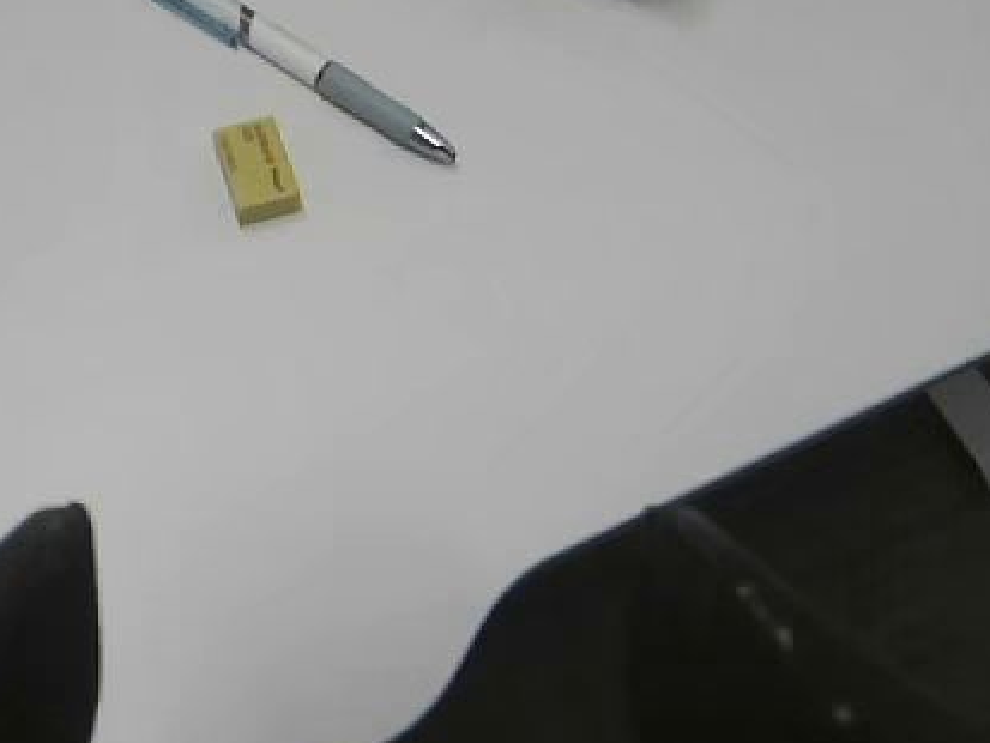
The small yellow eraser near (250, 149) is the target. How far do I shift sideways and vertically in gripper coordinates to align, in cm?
Move the gripper 3.1 cm left and 2.7 cm down.
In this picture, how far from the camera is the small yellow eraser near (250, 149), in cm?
Approximately 38.4 cm.
